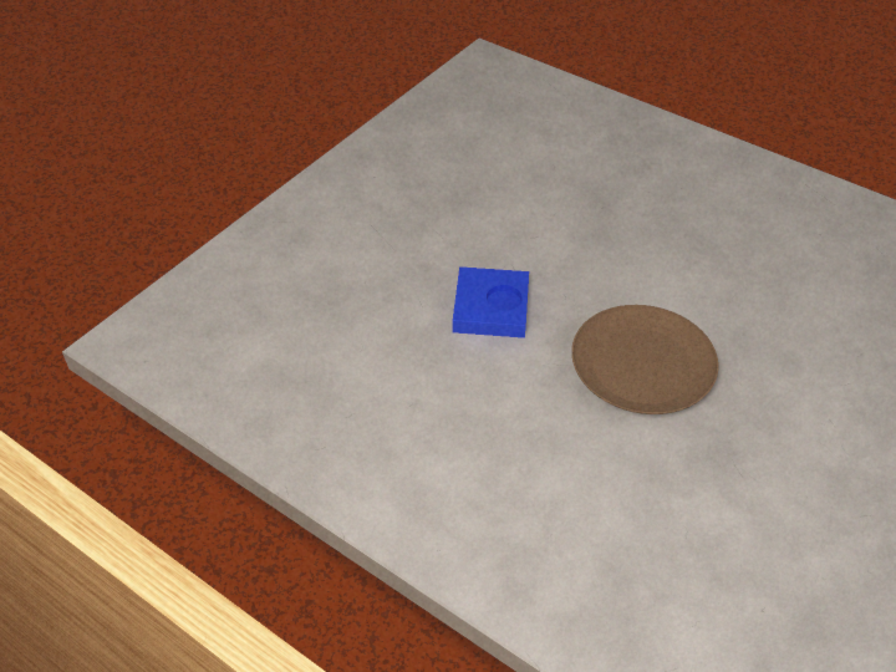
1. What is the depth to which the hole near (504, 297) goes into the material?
Around 0.8 cm.
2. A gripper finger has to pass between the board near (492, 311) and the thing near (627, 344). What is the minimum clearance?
Around 4.9 cm.
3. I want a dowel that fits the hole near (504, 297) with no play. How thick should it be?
Around 3.6 cm.
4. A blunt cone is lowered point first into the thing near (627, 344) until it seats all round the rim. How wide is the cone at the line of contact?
Around 13.7 cm.
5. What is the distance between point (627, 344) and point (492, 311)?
Around 13.8 cm.
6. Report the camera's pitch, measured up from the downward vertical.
Around 43 deg.
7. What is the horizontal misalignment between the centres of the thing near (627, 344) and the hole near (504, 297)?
Around 15.3 cm.
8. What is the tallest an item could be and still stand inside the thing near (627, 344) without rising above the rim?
Around 1.3 cm.
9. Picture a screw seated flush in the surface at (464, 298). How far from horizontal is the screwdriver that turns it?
Around 90 deg.
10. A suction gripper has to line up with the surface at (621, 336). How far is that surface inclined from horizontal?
Around 1 deg.
